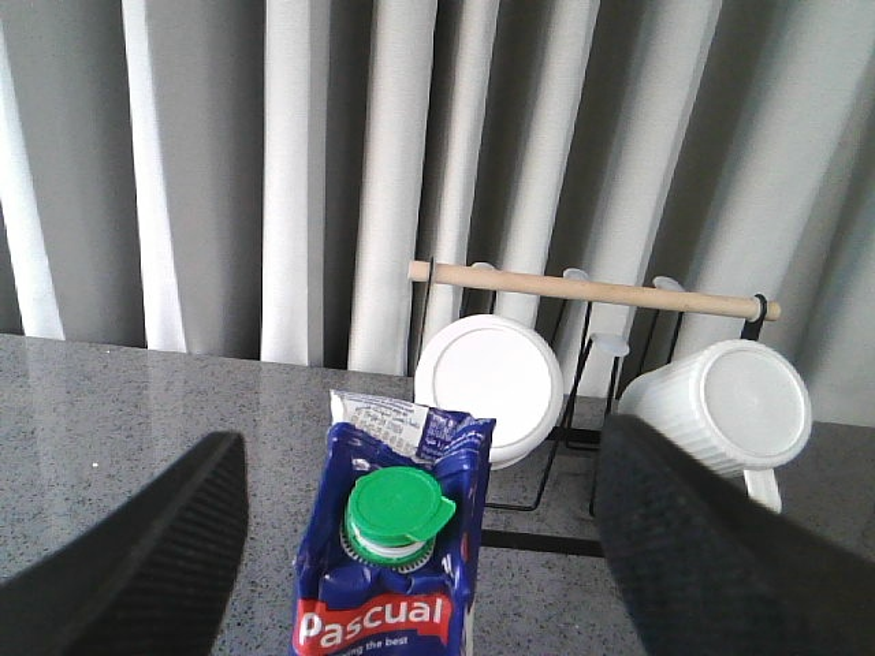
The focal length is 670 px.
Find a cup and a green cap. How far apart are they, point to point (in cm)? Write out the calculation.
Cup: at (730, 402), depth ≈ 38.7 cm
Green cap: at (397, 509), depth ≈ 21.8 cm
Gap in the image plane ≈ 18.1 cm
Depth gap = 38.7 − 21.8 = 16.9 cm
Total distance = √(gap in the image plane² + depth gap²) = √(18.1² + 16.9²) = 24.8 cm
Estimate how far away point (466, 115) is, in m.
0.521
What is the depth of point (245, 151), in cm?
58.4
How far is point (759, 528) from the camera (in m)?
0.077
